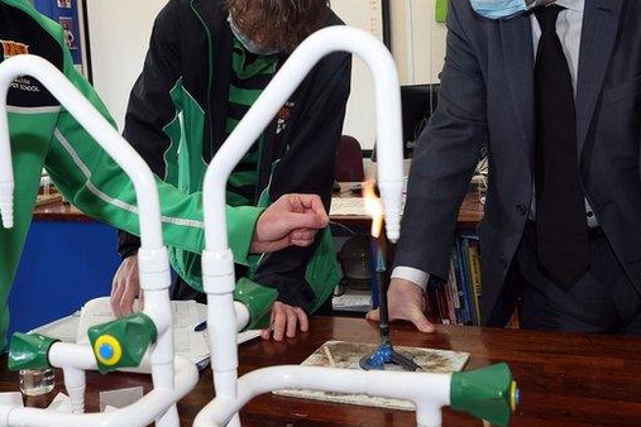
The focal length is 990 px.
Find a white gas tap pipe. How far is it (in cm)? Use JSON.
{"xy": [238, 150], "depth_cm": 80.7}
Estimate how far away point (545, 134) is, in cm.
144.6
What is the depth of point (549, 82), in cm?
144.6
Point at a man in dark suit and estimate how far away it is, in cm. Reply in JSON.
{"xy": [582, 132], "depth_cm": 141.3}
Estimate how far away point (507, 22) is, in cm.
148.4
